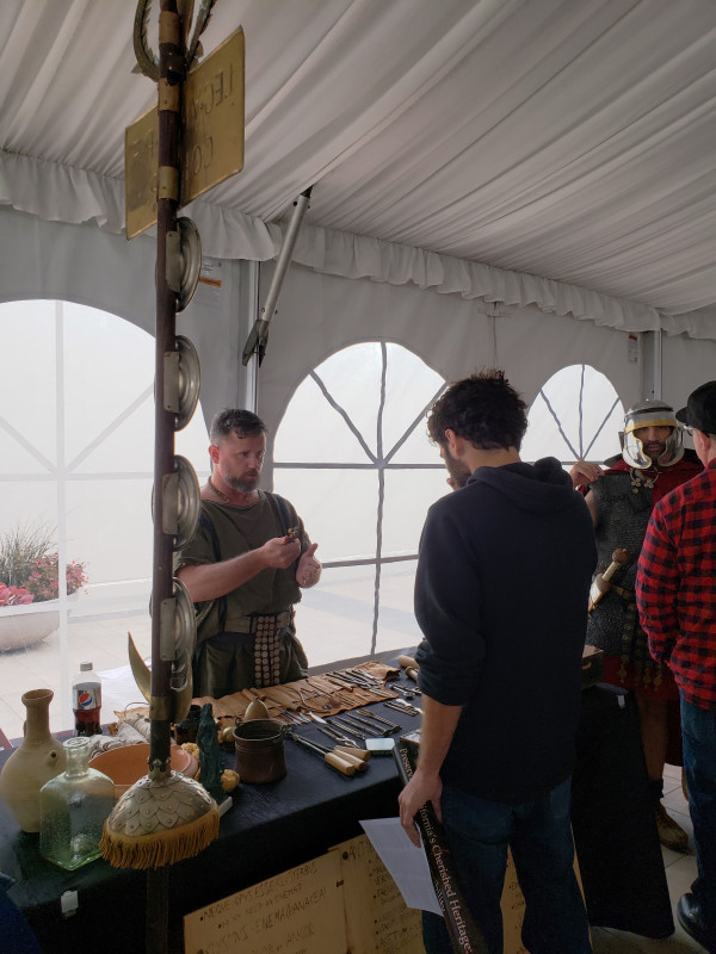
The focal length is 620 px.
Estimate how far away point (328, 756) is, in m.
1.516
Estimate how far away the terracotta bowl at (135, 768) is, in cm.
137.7
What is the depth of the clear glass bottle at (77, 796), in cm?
112.7
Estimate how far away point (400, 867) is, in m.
1.322
